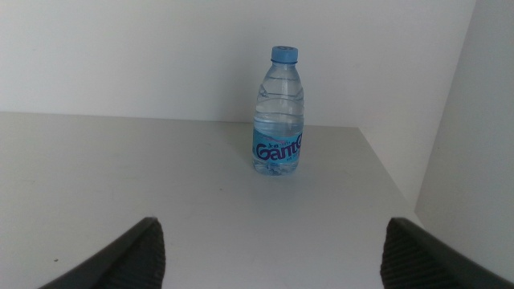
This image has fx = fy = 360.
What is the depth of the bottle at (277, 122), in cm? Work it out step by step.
True span ≈ 17.0 cm
Edges: (275, 175), (282, 47)
Span in the image = √((282 − 275)² + (175 − 47)²) = 128 px
Distance = focal length × true span ÷ span in the image = 360 × 17.0 ÷ 128 = 47.8 cm
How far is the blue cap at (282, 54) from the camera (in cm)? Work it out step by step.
True span ≈ 3.3 cm
Edges: (271, 54), (297, 54)
Span in the image = 297 − 271 = 26 px
Distance = focal length × true span ÷ span in the image = 360 × 3.3 ÷ 26 = 45.7 cm
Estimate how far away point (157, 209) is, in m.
0.42
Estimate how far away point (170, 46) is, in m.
0.60
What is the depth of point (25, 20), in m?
0.56
